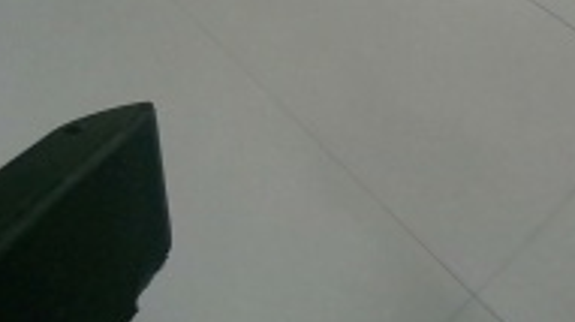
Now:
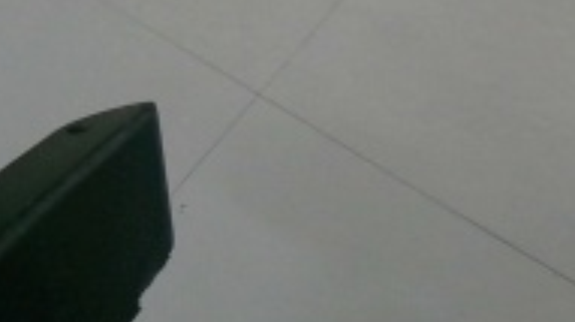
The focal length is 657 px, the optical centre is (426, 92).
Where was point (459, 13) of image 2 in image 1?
out of view
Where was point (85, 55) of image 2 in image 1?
[279, 191]
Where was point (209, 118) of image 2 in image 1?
[411, 307]
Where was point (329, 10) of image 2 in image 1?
[559, 192]
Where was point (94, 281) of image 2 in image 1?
on the gripper
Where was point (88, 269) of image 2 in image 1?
on the gripper
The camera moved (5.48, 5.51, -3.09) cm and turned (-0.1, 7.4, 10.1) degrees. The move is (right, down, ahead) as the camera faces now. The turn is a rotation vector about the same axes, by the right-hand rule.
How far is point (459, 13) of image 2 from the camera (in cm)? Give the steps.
Same point in image 1: out of view, so can't triangulate
Depth: about 23.4 cm
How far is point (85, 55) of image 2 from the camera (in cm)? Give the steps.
Same point in image 1: (279, 191)
Lens distortion: small
Without the rotation = (279, 191) rotated by (0.1, -7.4, -10.1) degrees = (208, 226)
Disparity in y = 226 - 55 = 171 px
Pixels from centre = 226 - 92 = 134 px
Depth = (focal length * move down - pixels from centre * move ahead) / disparity = (657 * 5.51 - 134 * (-3.09)) / 171 = (3620.07 - (-414.06)) / 171 = 4034.13 / 171 = 23.6 cm
